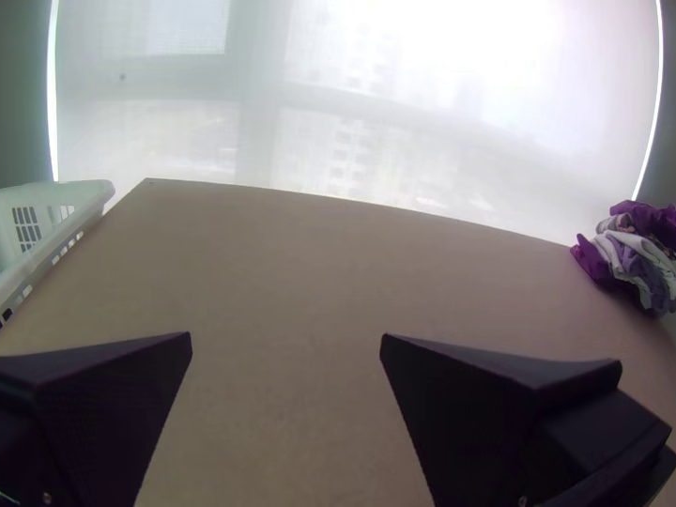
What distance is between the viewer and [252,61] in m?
0.559

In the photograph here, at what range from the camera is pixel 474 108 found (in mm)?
652

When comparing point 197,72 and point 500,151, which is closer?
point 197,72

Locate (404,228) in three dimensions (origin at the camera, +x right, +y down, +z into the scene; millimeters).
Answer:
(110, -41, 526)

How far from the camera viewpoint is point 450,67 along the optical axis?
1.974 ft

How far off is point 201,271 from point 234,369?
13.5 centimetres

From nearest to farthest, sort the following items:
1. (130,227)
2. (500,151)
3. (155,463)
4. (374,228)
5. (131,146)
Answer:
(155,463), (130,227), (374,228), (131,146), (500,151)

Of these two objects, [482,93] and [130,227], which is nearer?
[130,227]

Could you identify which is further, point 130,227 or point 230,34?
point 230,34

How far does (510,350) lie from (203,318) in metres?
0.322

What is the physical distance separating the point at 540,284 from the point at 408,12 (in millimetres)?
581

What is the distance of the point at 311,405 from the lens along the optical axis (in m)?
0.220

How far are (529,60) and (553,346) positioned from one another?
26.72 inches

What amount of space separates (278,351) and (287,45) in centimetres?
58.3

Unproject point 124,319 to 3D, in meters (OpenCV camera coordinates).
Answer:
(-0.187, 0.059, 0.238)

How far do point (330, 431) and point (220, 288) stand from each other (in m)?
0.179

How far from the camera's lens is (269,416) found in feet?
0.669

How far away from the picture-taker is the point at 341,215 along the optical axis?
1.699ft

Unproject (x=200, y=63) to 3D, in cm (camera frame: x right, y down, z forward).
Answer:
(-26.7, -40.0, 54.3)

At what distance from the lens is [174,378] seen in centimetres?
8.4

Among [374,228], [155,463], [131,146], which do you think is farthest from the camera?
[131,146]

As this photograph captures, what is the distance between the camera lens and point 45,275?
246 mm

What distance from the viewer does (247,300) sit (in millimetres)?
301
